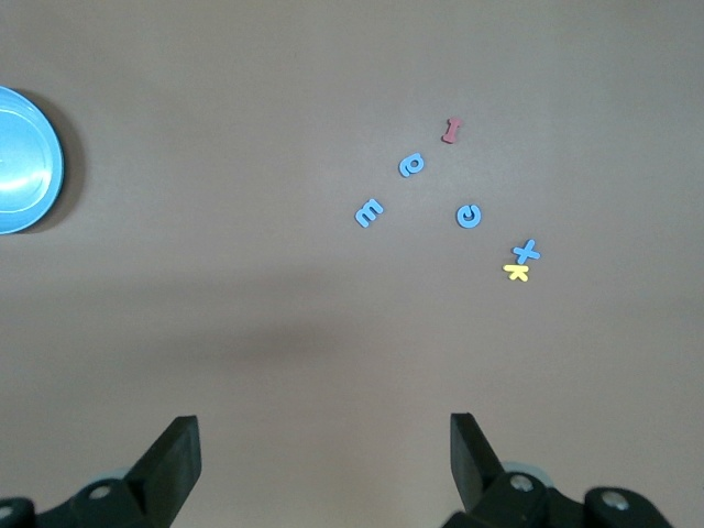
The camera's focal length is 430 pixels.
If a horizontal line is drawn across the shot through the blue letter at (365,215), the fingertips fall below it.
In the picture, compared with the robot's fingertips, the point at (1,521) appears lower.
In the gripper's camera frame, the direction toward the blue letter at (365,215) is up.
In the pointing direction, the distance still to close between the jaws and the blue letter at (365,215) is 438 millimetres.
